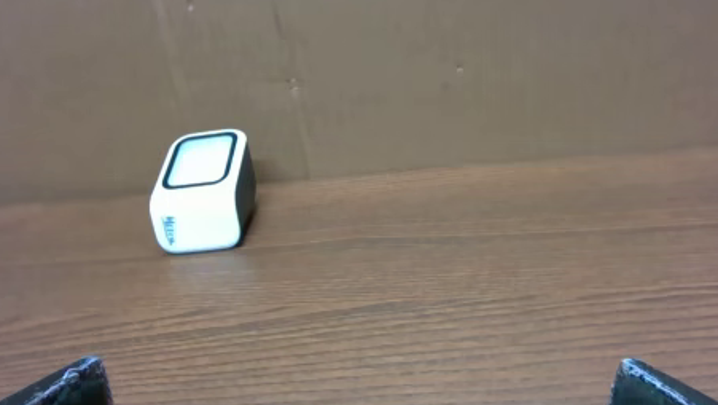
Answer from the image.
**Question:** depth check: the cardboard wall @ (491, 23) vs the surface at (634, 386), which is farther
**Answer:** The cardboard wall @ (491, 23) is farther.

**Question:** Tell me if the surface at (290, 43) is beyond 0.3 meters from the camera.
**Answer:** Yes

